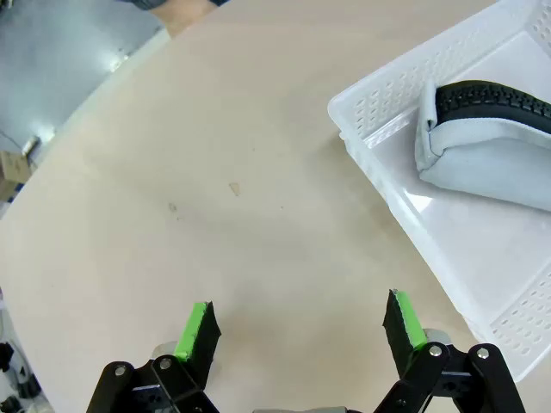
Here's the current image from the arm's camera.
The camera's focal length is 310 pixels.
[request] How far is the surface at 371,139 from the surface at 338,200?
[reply] Roughly 2.3 inches
[request] Check whether the distance from the camera to the surface at 115,23 is below 40 inches. Reply YES or NO.
[reply] NO
[request] between the surface at 485,19 and the surface at 213,71 which is further from camera
[reply] The surface at 213,71
[request] If I'm looking through this camera, how far away is the surface at 265,182?
[reply] Roughly 10.1 inches
[request] Please report the distance between the lens and the surface at 371,139.
[reply] Roughly 9.6 inches
[request] Need depth of the surface at 255,343 from the camera.
[reply] Roughly 9.5 inches
